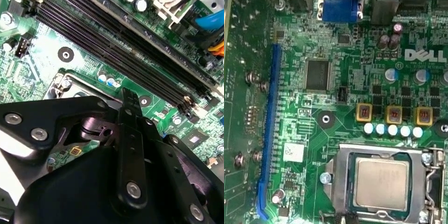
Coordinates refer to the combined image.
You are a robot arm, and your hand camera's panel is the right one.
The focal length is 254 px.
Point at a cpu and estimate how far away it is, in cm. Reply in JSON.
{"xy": [381, 184], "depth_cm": 15.5}
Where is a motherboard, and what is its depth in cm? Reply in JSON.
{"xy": [321, 113], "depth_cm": 16.7}
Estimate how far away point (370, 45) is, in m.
0.168
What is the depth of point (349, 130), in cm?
16.4
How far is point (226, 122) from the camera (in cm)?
10.5
